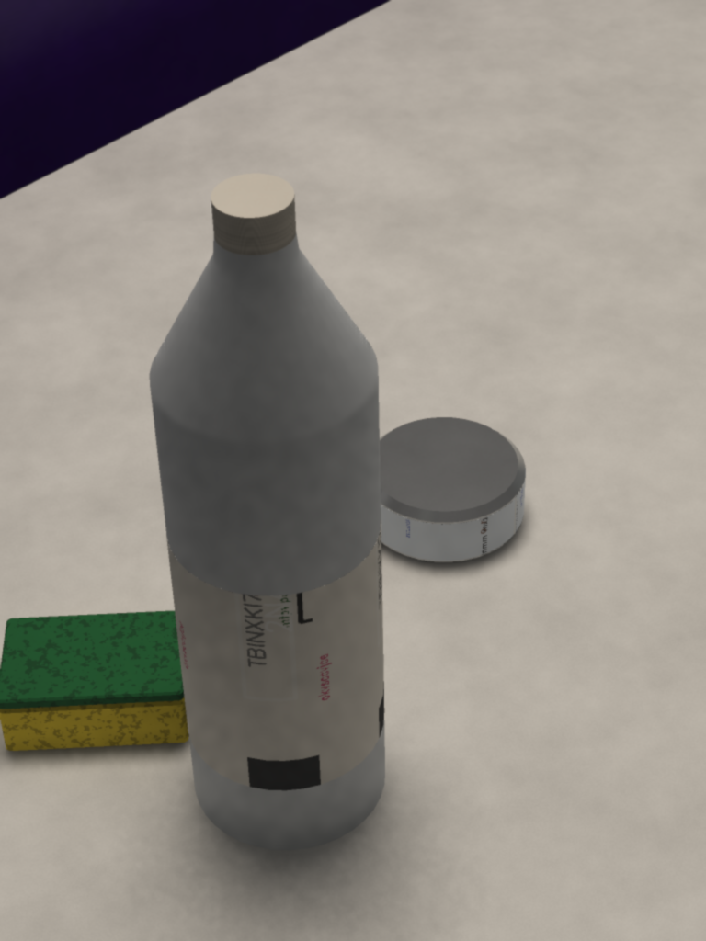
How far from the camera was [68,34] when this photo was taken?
54.67 inches

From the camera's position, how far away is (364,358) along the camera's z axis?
0.739 meters

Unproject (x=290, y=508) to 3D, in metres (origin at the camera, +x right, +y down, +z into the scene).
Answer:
(-0.023, 0.014, 0.738)

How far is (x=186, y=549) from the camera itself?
0.770 m

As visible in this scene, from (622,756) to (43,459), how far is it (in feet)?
1.217

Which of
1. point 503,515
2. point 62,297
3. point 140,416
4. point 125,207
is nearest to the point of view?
point 503,515

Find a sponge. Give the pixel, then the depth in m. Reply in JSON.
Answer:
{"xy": [92, 681], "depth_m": 0.898}

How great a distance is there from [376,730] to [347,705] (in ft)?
0.127

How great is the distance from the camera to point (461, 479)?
100.4 centimetres

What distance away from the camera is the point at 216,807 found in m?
0.866

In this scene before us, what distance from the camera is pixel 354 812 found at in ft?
2.842

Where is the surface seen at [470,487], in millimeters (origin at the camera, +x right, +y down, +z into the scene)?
(60, 9, 998)

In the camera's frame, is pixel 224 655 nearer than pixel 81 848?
Yes

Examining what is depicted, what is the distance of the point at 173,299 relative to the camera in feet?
3.923

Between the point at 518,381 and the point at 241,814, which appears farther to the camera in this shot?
the point at 518,381

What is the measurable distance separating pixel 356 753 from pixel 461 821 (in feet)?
0.218

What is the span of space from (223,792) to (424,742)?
0.108 meters

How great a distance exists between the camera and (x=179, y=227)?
125.8 cm
